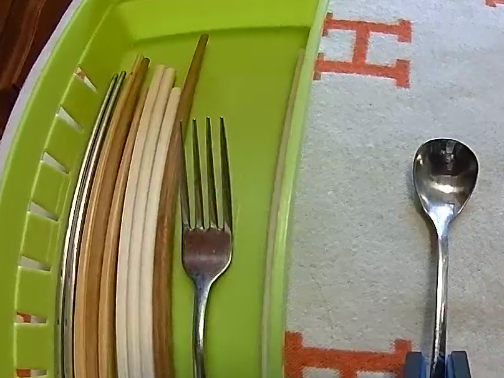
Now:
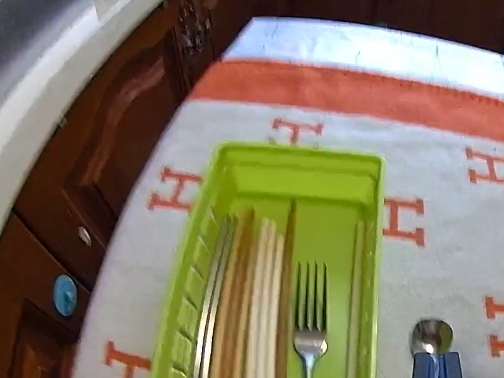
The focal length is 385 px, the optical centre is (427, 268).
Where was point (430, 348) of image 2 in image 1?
[412, 256]
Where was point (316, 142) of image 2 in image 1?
out of view
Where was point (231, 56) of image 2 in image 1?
out of view
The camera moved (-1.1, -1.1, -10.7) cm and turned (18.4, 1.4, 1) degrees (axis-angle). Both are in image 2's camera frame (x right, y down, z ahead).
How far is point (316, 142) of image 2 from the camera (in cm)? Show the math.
In image 1: out of view, so can't triangulate
Depth by eye ≈ 30.1 cm
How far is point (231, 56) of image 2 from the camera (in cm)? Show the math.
In image 1: out of view, so can't triangulate
Depth by eye ≈ 34.1 cm
